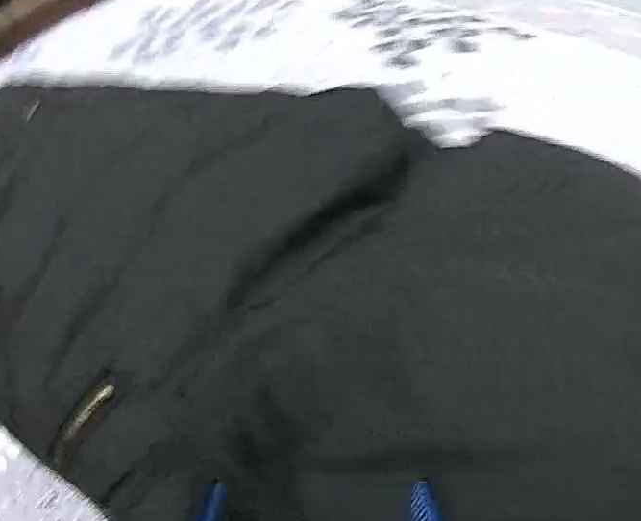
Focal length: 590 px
Point (327, 30) and point (133, 462): which one is nearer to the camera? Reply in plain English.
Answer: Of point (327, 30) and point (133, 462), nearest the camera position is point (133, 462).
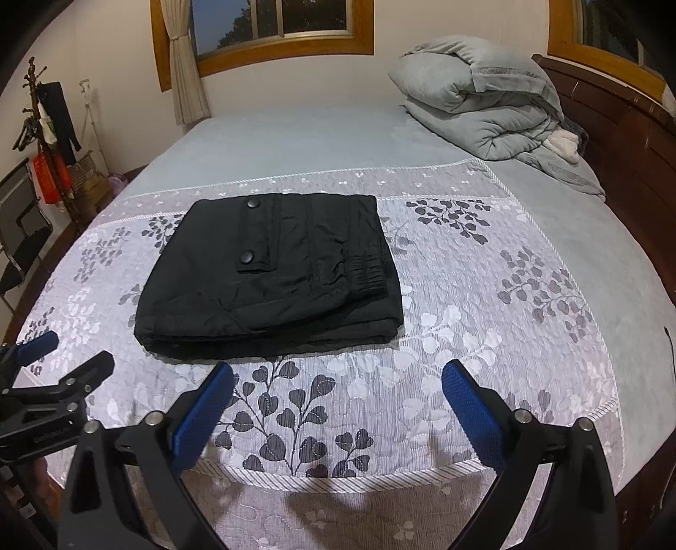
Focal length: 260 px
Point (170, 311) and point (458, 345): which one is nearer to the camera? Reply in plain English.
Answer: Of point (170, 311) and point (458, 345), nearest the camera position is point (170, 311).
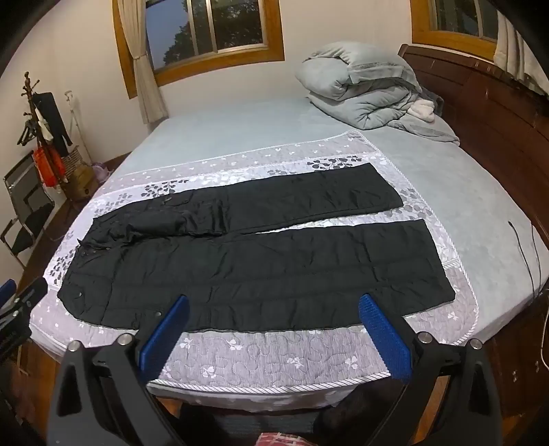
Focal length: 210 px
Point (325, 149) and point (222, 97): which one is nearer to the camera? Reply in plain English.
Answer: Of point (325, 149) and point (222, 97), nearest the camera position is point (325, 149).
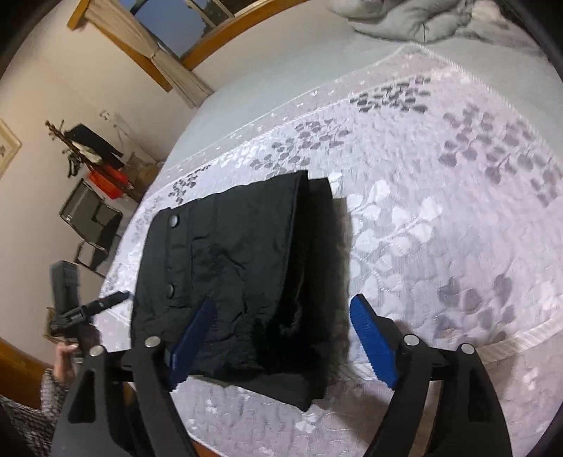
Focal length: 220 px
Point (149, 143) and point (124, 184): which one is nearer to the camera? Reply in plain English.
Answer: Of point (149, 143) and point (124, 184), nearest the camera position is point (124, 184).
